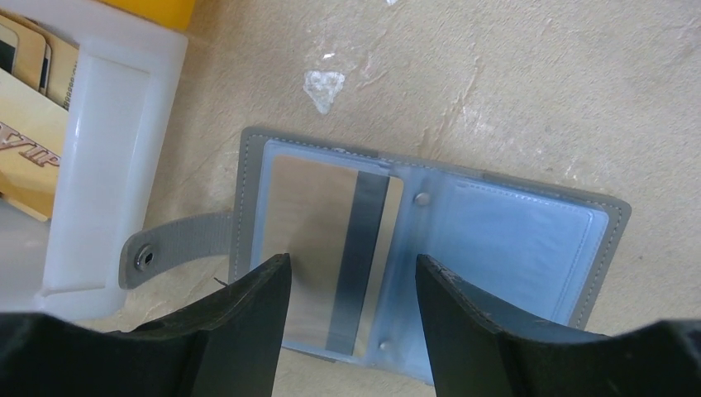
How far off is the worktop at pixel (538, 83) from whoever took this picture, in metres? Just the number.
0.136
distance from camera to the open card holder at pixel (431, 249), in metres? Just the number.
0.147
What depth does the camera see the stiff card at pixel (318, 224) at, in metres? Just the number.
0.153
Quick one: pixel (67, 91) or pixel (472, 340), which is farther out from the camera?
pixel (67, 91)
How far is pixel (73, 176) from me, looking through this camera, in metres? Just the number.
0.122
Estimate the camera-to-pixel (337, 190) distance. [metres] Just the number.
0.148
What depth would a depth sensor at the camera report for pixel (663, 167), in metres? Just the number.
0.137
